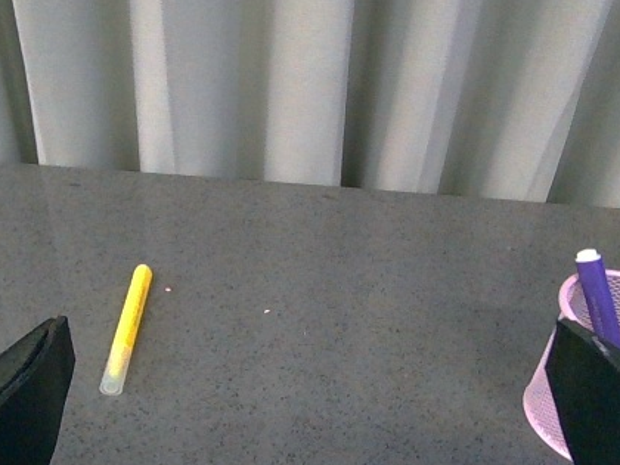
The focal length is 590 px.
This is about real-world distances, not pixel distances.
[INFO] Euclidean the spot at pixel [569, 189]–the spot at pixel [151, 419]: 56 centimetres.
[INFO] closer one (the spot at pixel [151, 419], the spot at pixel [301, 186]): The spot at pixel [151, 419].
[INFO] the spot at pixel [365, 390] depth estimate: 43 centimetres.
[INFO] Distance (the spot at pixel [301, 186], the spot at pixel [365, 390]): 30 centimetres.
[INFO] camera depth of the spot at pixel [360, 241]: 59 centimetres.
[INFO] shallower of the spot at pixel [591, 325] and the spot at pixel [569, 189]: The spot at pixel [591, 325].
